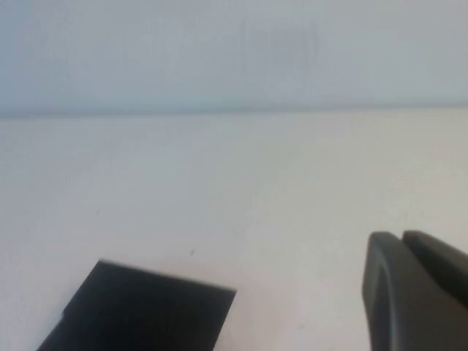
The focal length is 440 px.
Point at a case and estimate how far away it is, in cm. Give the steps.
Pixel: (146, 308)
Endpoints: (66, 306), (229, 306)
Span in the image = 229 − 66 = 163 px
Physical span ≈ 17.1 cm
Depth = focal length × physical span / span in the image = 440 × 17.1 / 163 = 46.2 cm
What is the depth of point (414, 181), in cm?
59.7
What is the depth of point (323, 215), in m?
0.571
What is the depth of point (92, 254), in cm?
56.3
